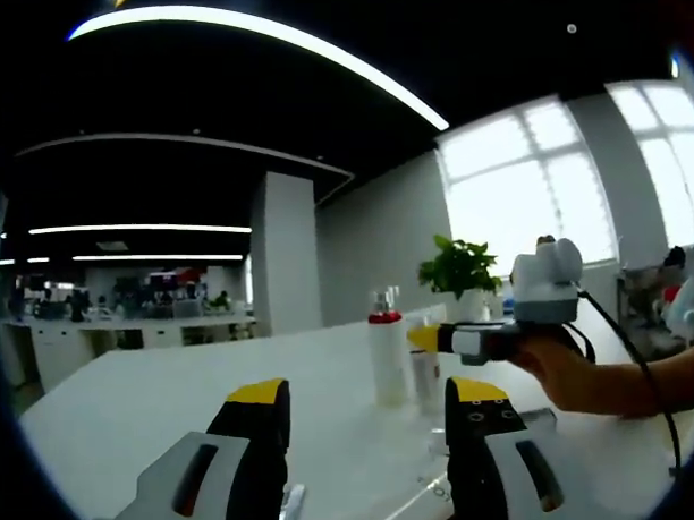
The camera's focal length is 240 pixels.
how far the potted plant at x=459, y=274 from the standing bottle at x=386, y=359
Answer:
0.74 meters
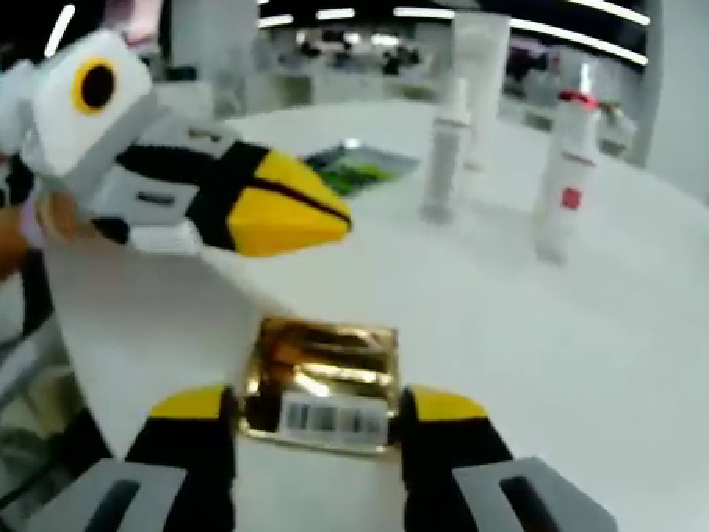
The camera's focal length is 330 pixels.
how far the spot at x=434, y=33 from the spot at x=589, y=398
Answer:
5.09 meters
